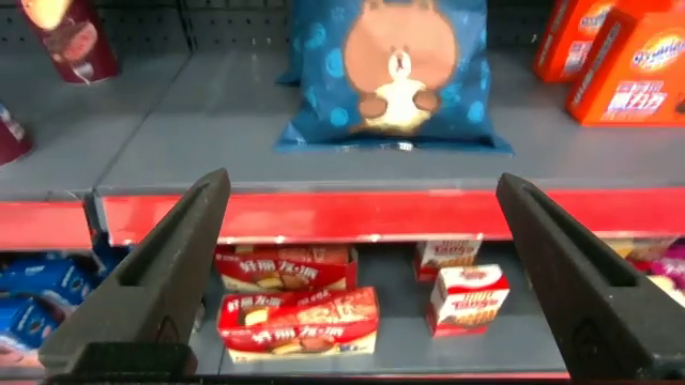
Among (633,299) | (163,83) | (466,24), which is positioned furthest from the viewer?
(163,83)

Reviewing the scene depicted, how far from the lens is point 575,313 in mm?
82

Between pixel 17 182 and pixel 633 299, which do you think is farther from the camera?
pixel 17 182

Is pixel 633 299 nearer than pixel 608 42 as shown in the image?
Yes

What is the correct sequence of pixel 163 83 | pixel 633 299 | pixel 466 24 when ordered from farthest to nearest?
pixel 163 83
pixel 466 24
pixel 633 299

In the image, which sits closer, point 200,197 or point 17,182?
point 200,197

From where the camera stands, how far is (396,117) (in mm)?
288

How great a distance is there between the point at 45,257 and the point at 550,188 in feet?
2.428

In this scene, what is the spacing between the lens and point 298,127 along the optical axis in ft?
1.041

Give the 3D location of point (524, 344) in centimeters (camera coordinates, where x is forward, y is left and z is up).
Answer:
(60.6, -31.9, -26.8)

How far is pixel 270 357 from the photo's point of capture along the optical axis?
58.0 cm

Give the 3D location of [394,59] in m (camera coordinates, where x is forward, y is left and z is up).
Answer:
(0.270, -0.041, 0.102)

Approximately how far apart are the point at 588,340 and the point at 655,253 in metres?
0.814

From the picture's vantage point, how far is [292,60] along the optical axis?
0.398 m

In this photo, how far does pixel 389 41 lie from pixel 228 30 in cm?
30.3

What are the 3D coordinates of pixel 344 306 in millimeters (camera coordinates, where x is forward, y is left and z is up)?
(538, -4, -177)

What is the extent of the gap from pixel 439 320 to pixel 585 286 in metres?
0.539

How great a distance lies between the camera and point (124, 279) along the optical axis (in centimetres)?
7.7

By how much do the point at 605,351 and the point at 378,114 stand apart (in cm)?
23.6

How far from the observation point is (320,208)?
11.32 inches

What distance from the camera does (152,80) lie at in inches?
17.02

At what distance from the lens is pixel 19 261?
1.868 ft

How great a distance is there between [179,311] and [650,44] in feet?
1.306
